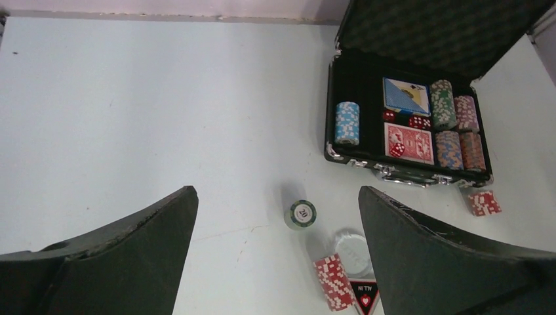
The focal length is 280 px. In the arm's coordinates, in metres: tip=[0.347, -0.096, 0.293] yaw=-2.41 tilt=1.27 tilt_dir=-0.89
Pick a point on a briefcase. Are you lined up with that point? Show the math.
Briefcase: pixel (367, 162)
Going straight down, the gripper lands at: (244, 243)
Gap right in the picture ≈ 0.187 m
Gap up in the picture ≈ 0.123 m
Picture right, in the arm's axes = (cos(yaw), sin(yaw)) = (cos(-2.41), sin(-2.41)) = (-0.744, -0.668)
Picture up, in the arm's axes = (-sin(yaw), cos(yaw)) = (0.668, -0.744)
Move = gap right * picture right + gap up * picture up = 0.187 * (-0.744, -0.668) + 0.123 * (0.668, -0.744) = (-0.057, -0.216) m
New position = tip + move = (0.347, -0.096) + (-0.057, -0.216) = (0.290, -0.312) m
Distance to move = sqrt((-0.057)^2 + (-0.216)^2) = 0.223 m
Lined up (within 0.02 m)? 0.223 >= 0.02, so no
